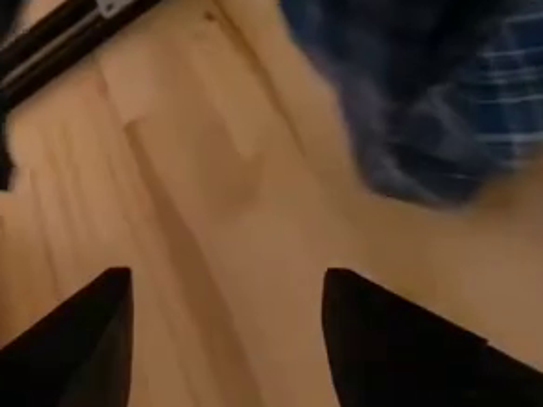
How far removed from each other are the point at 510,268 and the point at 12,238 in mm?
447

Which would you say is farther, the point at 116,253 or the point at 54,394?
the point at 116,253

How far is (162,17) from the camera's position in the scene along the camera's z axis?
0.615 meters

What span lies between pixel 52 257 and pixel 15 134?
16.8 cm

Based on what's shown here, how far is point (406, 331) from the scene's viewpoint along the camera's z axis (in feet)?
0.274

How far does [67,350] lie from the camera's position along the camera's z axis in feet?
0.231

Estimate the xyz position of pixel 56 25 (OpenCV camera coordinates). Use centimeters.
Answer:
(-24.3, -20.2, 65.0)

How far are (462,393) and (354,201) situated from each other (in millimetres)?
406

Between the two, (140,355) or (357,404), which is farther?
(140,355)

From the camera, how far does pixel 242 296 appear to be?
1.555ft

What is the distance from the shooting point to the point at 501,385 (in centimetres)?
7.0

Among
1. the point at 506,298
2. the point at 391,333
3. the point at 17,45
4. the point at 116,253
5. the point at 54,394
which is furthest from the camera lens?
the point at 17,45

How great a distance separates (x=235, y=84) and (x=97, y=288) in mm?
473

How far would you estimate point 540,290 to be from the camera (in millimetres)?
408

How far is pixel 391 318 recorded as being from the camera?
8.8 centimetres

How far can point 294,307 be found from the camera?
1.500 feet

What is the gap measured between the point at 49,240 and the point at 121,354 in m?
0.512

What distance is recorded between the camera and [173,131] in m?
0.557

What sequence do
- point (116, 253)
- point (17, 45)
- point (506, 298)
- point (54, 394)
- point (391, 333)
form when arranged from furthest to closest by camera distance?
point (17, 45)
point (116, 253)
point (506, 298)
point (391, 333)
point (54, 394)

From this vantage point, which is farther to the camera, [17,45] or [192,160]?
[17,45]

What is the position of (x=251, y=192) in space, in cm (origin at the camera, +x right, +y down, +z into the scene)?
(-1.8, -0.9, 50.5)

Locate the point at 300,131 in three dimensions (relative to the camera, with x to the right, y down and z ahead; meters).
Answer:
(0.022, -0.060, 0.509)

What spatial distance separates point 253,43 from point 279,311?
0.251 meters
